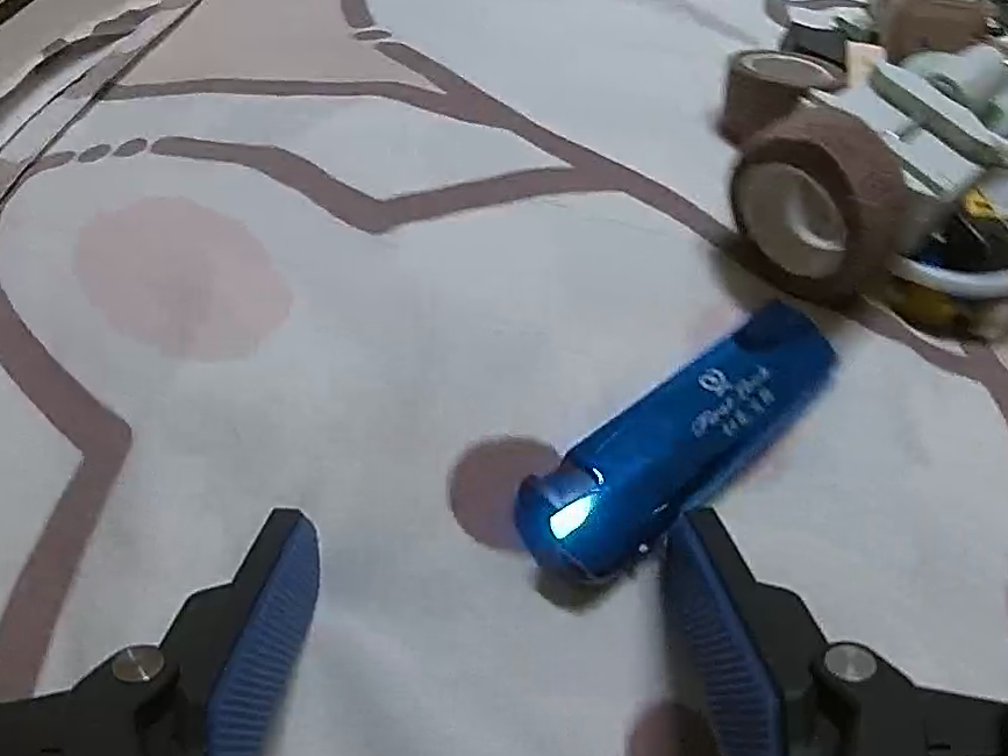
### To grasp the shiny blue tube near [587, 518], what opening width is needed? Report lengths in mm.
22

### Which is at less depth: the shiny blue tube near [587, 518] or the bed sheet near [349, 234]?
shiny blue tube

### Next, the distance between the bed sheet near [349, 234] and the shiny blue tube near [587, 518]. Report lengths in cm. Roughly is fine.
9

